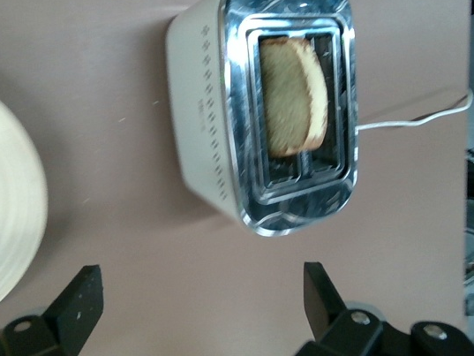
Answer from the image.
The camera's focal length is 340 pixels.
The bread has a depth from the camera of 29.1 cm.
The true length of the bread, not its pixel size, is 9.8 cm.
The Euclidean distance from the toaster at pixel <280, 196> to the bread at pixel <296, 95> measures 9.9 cm.
